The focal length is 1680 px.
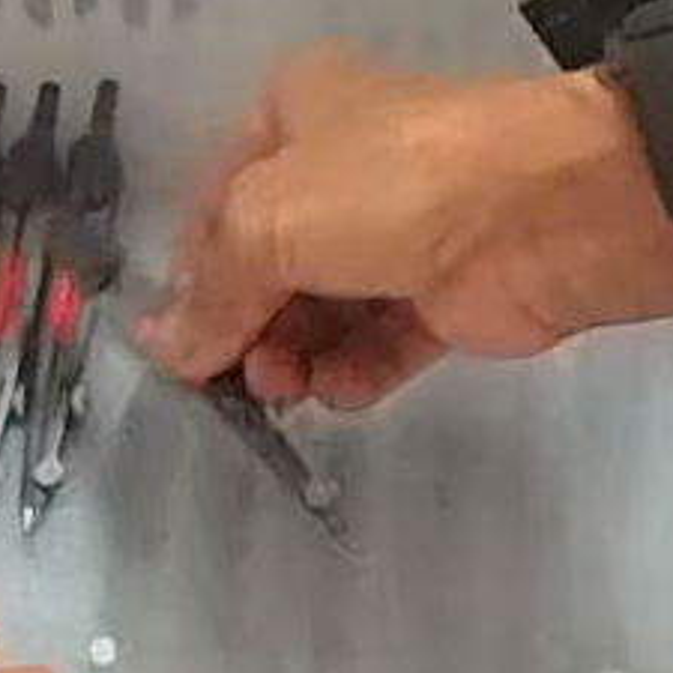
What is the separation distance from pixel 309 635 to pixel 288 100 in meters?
0.133

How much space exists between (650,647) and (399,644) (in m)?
0.060

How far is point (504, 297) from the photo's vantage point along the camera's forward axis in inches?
12.52

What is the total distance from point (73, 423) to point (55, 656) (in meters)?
0.058

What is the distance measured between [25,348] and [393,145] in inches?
5.86

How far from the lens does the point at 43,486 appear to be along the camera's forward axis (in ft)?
1.326

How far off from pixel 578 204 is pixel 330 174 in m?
0.049

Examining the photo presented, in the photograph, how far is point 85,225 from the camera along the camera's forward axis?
44.0cm

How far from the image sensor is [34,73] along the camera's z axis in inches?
18.34

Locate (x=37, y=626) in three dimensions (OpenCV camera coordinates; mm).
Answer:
(-71, 69, 397)

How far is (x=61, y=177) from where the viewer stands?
0.452 metres

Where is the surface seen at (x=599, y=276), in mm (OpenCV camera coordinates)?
(48, -11, 309)

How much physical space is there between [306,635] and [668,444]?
10.0cm

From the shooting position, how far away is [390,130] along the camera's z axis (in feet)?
1.024

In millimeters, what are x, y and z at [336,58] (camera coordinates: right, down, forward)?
(0, -57, 353)

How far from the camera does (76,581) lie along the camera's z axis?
1.317ft

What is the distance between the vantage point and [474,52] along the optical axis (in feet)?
1.437

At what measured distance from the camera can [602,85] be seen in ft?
0.967
